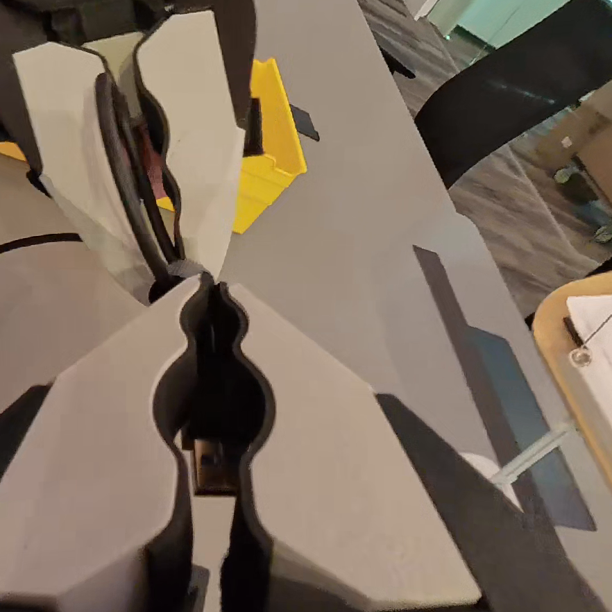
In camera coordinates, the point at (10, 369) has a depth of 35 centimetres.
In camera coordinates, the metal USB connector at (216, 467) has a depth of 12 centimetres.
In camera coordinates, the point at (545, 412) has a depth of 73 centimetres.
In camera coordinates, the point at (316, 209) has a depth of 73 centimetres.
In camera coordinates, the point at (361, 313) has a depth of 64 centimetres.
